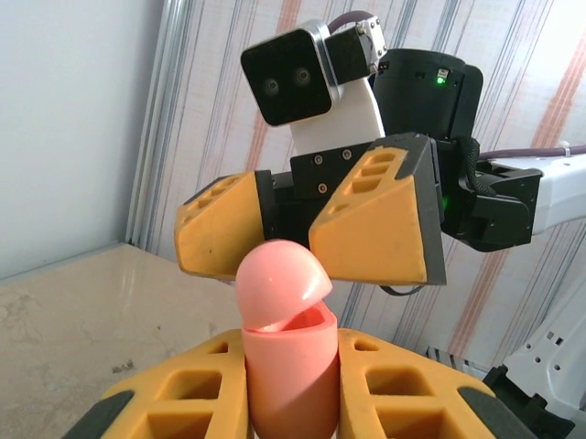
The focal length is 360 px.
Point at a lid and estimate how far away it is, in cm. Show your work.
Pixel: (281, 279)
Edge pixels: (237, 300), (317, 260)
Span in the image = √((317 − 237)² + (300 − 260)²) = 89 px
Physical span ≈ 2.0 cm
Distance = focal length × physical span ÷ span in the image = 360 × 2.0 ÷ 89 = 8.1 cm
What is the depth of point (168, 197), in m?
0.86
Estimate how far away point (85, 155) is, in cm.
75.4
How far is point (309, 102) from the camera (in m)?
0.18
